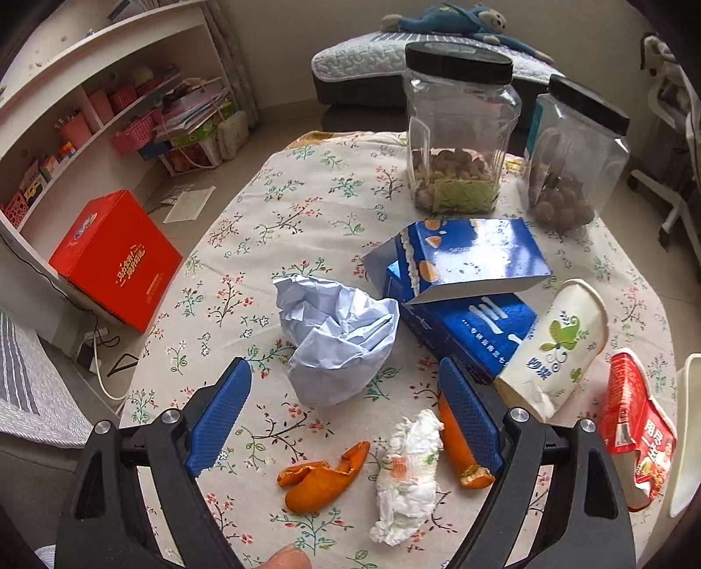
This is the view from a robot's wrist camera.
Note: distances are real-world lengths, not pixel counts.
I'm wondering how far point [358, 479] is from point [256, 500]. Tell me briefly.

About 80 mm apart.

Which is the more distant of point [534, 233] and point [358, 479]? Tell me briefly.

Point [534, 233], by depth.

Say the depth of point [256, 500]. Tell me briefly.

147 mm.

